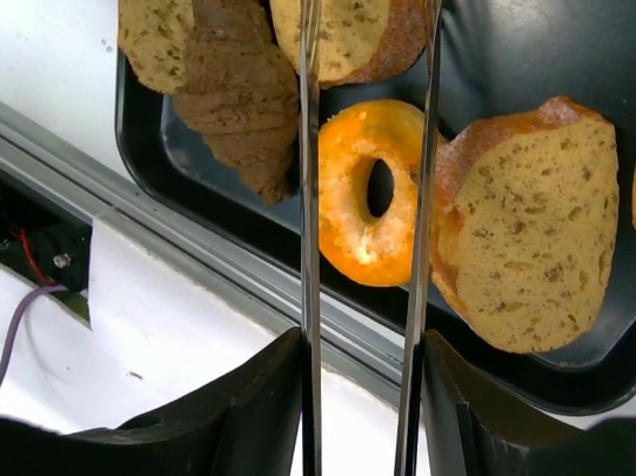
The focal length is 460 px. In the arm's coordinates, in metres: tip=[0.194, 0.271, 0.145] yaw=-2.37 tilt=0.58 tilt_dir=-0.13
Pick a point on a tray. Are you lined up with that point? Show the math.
Tray: at (614, 55)
Going straight down, the gripper lands at: (433, 254)
Gap right in the image ~ 0.064 m
Gap up in the image ~ 0.086 m
Image right, in the arm's axes = (cos(yaw), sin(yaw)) = (cos(-2.37), sin(-2.37)) = (-0.717, -0.697)
Image up, in the arm's axes = (-sin(yaw), cos(yaw)) = (0.697, -0.717)
Move = gap right * image right + gap up * image up = 0.064 * (-0.717, -0.697) + 0.086 * (0.697, -0.717) = (0.014, -0.106) m
Target = tip + move = (0.194, 0.271) + (0.014, -0.106) = (0.208, 0.165) m
Distance to move = sqrt(0.014**2 + (-0.106)**2) = 0.107 m
Lined up (within 0.02 m)? 0.107 >= 0.02, so no
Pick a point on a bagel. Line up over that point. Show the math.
Bagel: at (368, 247)
Going straight down, the gripper lands at: (433, 254)
Gap right in the image ~ -0.040 m
Gap up in the image ~ -0.007 m
Image right, in the arm's axes = (cos(yaw), sin(yaw)) = (cos(-2.37), sin(-2.37)) = (-0.717, -0.697)
Image up, in the arm's axes = (-sin(yaw), cos(yaw)) = (0.697, -0.717)
Move = gap right * image right + gap up * image up = -0.040 * (-0.717, -0.697) + (-0.007) * (0.697, -0.717) = (0.024, 0.033) m
Target = tip + move = (0.194, 0.271) + (0.024, 0.033) = (0.218, 0.304) m
Distance to move = sqrt(0.024**2 + 0.033**2) = 0.041 m
Lined up before moving (within 0.02 m)? 0.041 >= 0.02, so no
